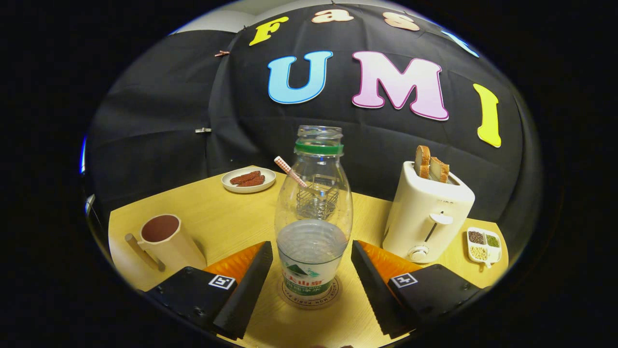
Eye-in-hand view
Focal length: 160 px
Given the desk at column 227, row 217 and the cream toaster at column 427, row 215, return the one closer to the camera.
the cream toaster

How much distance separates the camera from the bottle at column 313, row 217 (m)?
approximately 0.101 m

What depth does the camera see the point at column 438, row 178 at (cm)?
approximately 20.7 cm

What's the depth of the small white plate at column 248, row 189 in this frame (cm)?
approximately 48.1 cm

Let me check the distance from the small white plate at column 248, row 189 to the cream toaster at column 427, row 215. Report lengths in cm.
approximately 47.8 cm

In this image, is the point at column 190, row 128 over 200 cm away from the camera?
nope

